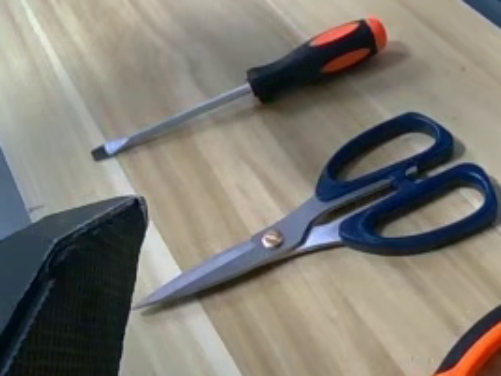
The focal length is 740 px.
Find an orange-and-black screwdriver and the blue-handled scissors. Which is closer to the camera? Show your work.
Orange-and-black screwdriver: at (337, 49), depth ≈ 42.6 cm
Blue-handled scissors: at (408, 189), depth ≈ 36.3 cm
Compare the depths: 36.3 < 42.6
Closer to the camera: blue-handled scissors
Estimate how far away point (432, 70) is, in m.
0.43
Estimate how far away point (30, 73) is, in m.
0.46
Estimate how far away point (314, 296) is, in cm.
33.1
